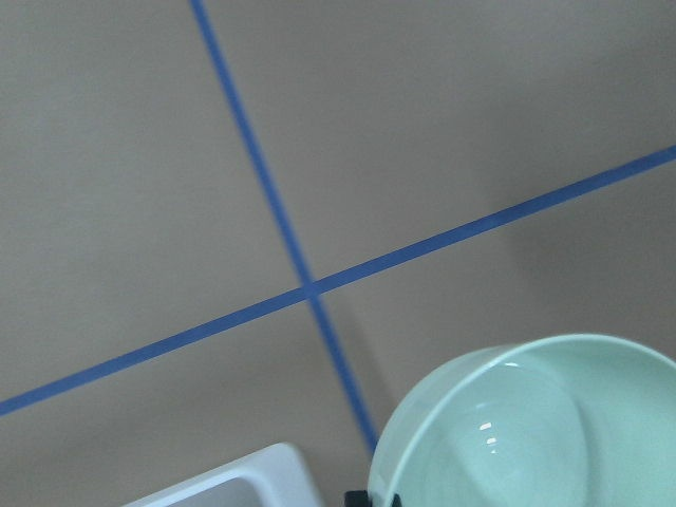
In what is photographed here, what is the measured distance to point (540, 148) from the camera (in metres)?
0.343

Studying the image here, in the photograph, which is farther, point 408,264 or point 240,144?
point 240,144

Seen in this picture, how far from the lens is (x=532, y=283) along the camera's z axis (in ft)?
1.086

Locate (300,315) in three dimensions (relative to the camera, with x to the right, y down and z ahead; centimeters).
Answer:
(-2.7, 4.1, 34.6)

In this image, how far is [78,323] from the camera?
36.4 centimetres

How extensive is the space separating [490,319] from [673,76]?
0.213 m

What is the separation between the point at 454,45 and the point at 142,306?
0.981 ft

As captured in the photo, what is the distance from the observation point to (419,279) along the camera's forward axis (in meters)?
0.340

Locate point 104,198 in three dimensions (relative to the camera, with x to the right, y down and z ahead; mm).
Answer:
(-179, -45, 376)

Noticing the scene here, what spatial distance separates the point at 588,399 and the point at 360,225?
7.31 inches

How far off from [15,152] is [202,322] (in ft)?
0.689

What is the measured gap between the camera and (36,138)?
15.35 inches

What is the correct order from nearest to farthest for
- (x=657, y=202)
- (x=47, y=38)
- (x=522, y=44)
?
(x=657, y=202) → (x=522, y=44) → (x=47, y=38)

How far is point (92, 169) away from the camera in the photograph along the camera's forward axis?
0.380 meters

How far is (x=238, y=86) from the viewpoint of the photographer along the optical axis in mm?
376

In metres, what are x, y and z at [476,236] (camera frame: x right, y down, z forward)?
(0.096, -0.014, 0.340)

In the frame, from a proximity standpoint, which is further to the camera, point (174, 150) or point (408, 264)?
point (174, 150)

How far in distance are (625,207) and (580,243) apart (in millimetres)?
39

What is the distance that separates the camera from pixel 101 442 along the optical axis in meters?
0.350

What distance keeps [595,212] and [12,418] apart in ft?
1.450

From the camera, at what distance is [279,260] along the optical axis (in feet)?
1.159

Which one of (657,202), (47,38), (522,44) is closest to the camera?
(657,202)
